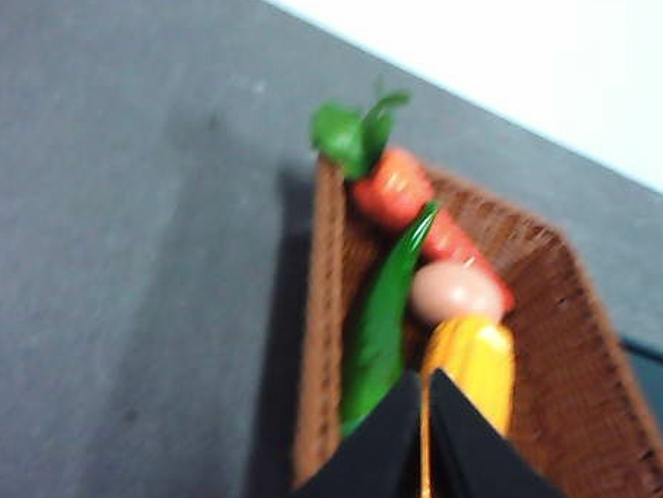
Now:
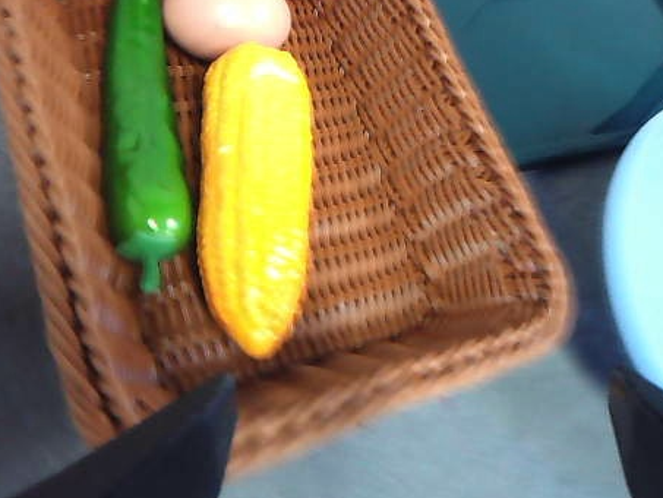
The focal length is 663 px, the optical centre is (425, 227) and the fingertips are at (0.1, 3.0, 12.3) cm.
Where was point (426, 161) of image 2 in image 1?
[595, 469]
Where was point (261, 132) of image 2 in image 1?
[477, 373]
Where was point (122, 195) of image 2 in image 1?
[358, 386]
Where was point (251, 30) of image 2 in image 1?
[474, 310]
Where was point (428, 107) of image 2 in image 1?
[603, 420]
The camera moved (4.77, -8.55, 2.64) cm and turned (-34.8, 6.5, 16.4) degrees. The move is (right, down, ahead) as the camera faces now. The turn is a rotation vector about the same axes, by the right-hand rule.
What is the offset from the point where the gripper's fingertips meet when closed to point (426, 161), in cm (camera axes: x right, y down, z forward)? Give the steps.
Match in image 1: (595, 469)
Lens distortion: small
With the camera's turn undone = (595, 469) rotated by (34.8, -6.5, -16.4) degrees = (515, 11)
Disparity in y = 11 − 161 = -150 px
Pixels from centre = 11 − 227 = -216 px
Depth = (focal length × move down − pixels from centre × move ahead) ÷ disparity = (663 × (-8.55) − (-216) × 2.64) ÷ (-150) = (-5668.65 − (-570.24)) ÷ (-150) = -5098.41 ÷ (-150) = 34.0 cm
Right of the camera = (x − centre x) × depth ÷ focal length = (426 − 425) × 34.0 ÷ 663 = 0.1 cm
Down from the camera = (y − centre y) × depth ÷ focal length = (161 − 227) × 34.0 ÷ 663 = -3.4 cm
Offset = (right, down, depth) − fingertips = (0.1, -3.4, 34.0) − (0.1, 3.0, 12.3) = (0.0, -6.4, 21.7) cm
Between the fingers? no
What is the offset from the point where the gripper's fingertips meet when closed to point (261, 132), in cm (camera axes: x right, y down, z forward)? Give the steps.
Match in image 1: (477, 373)
Lens distortion: small
With the camera's turn undone = (477, 373) rotated by (34.8, -6.5, -16.4) degrees = (381, -51)
Disparity in y = -51 − 132 = -183 px
Pixels from centre = -51 − 227 = -278 px
Depth = (focal length × move down − pixels from centre × move ahead) ÷ disparity = (663 × (-8.55) − (-278) × 2.64) ÷ (-183) = (-5668.65 − (-733.92)) ÷ (-183) = -4934.73 ÷ (-183) = 27.0 cm
Right of the camera = (x − centre x) × depth ÷ focal length = (261 − 425) × 27.0 ÷ 663 = -6.7 cm
Down from the camera = (y − centre y) × depth ÷ focal length = (132 − 227) × 27.0 ÷ 663 = -3.9 cm
Offset = (right, down, depth) − fingertips = (-6.7, -3.9, 27.0) − (0.1, 3.0, 12.3) = (-6.8, -6.9, 14.7) cm
Between the fingers? no
